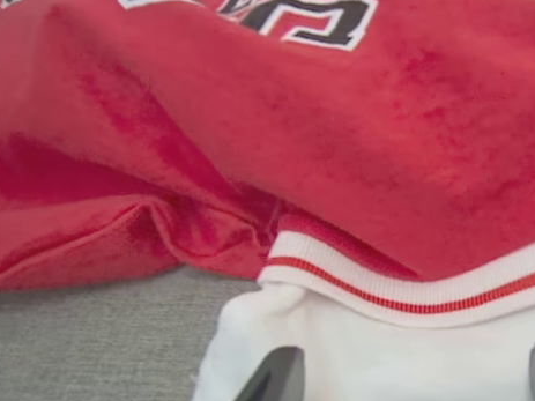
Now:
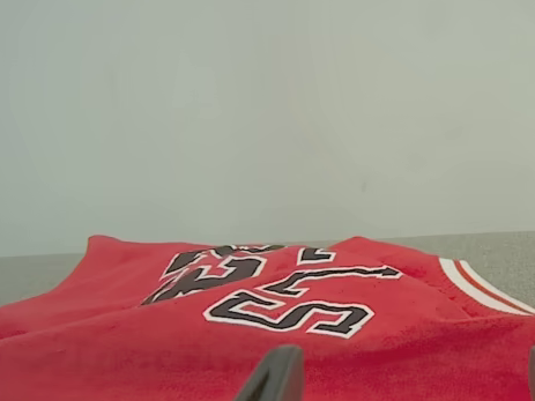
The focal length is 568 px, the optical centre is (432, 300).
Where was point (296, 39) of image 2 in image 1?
out of view
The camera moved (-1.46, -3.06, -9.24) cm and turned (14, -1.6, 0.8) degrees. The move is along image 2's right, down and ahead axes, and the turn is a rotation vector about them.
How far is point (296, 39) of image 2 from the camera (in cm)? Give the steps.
In image 1: out of view, so can't triangulate
Depth by eye: about 59.0 cm
